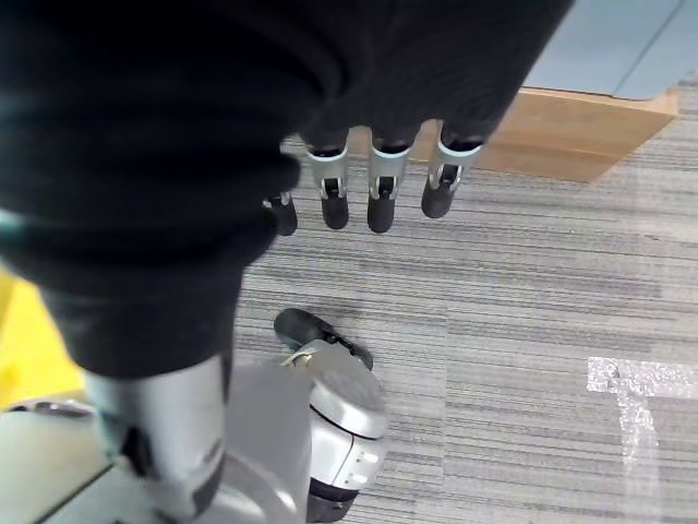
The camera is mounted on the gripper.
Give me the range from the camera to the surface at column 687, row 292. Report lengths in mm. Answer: 593
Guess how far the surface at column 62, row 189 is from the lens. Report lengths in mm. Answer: 76
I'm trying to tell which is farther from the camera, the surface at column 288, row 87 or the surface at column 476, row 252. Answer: surface at column 476, row 252
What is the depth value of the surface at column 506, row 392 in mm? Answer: 585
